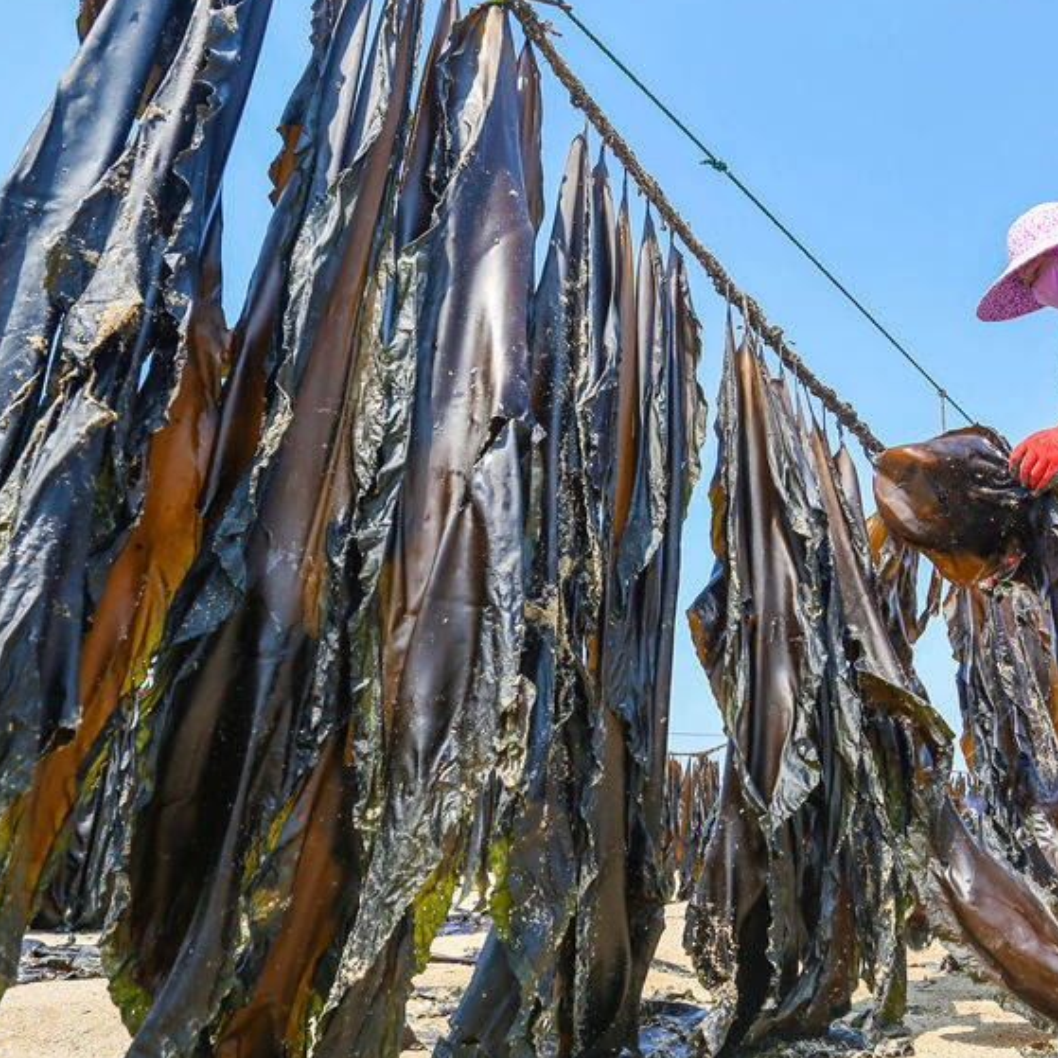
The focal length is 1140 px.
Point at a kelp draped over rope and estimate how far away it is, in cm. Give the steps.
Position in the image: (797, 733)
Edges: (746, 341), (809, 1028)
Apparent span = sqrt((809 - 746)^2 + (1028 - 341)^2) = 690 px
Actual span: about 129.8 cm
Distance = focal length * actual span / apparent span = 1140 * 129.8 / 690 = 214.5 cm
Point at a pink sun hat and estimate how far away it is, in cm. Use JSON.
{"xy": [1038, 245], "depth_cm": 244.2}
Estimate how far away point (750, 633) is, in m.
2.169
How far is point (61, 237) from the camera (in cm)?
126.2
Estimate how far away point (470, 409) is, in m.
1.578
